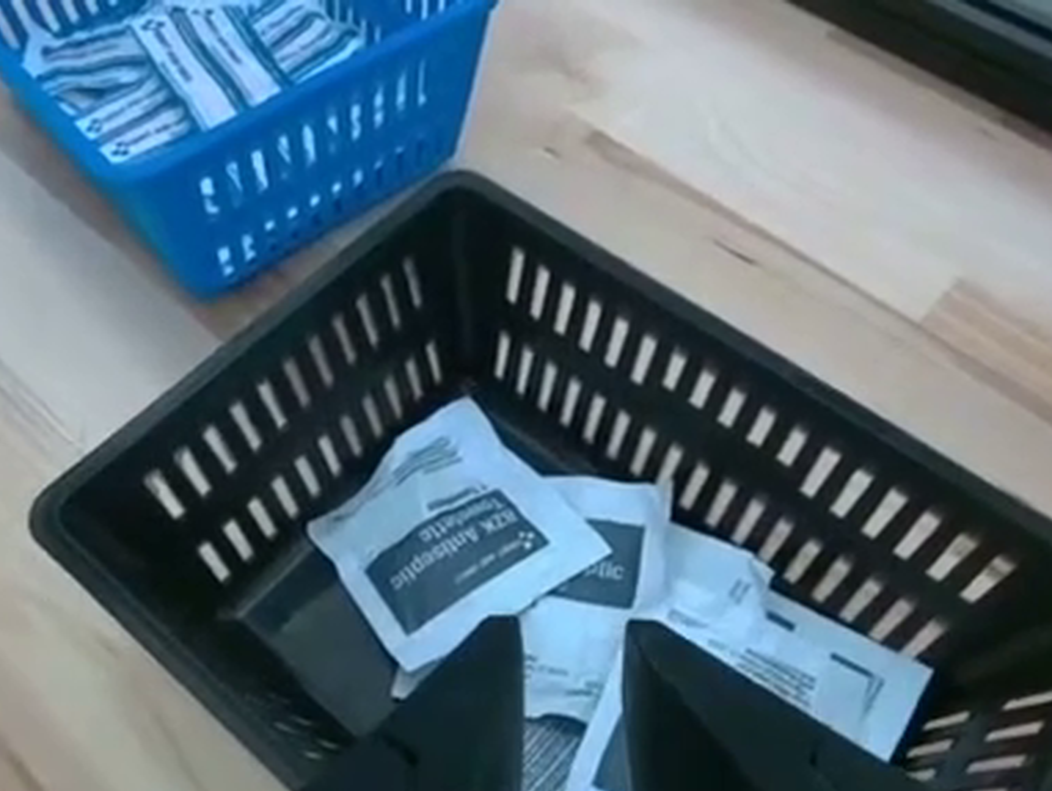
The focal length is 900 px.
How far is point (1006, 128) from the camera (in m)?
0.272
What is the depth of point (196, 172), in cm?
19.7
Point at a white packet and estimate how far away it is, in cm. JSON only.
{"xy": [461, 536], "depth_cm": 19.3}
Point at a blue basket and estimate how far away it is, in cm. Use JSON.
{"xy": [257, 183], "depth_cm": 21.4}
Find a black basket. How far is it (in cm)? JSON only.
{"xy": [472, 304], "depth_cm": 20.4}
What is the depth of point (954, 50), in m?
0.279
